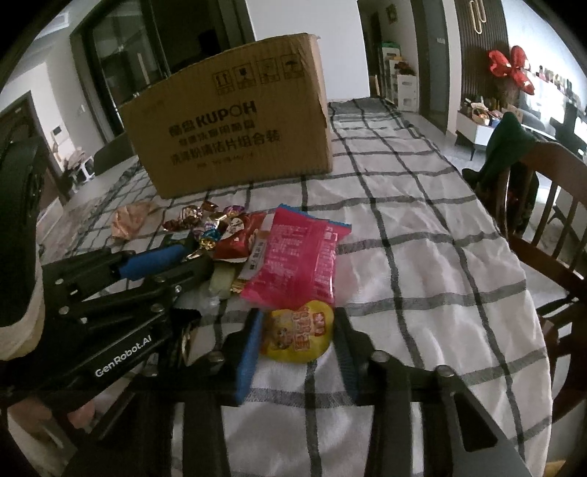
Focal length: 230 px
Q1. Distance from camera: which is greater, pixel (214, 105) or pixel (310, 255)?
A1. Pixel (214, 105)

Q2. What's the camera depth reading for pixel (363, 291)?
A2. Approx. 5.2 in

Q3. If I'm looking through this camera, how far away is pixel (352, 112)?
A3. Approx. 15.4 in

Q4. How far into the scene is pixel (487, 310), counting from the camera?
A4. Approx. 4.0 in

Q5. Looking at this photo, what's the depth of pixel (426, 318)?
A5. Approx. 4.4 in

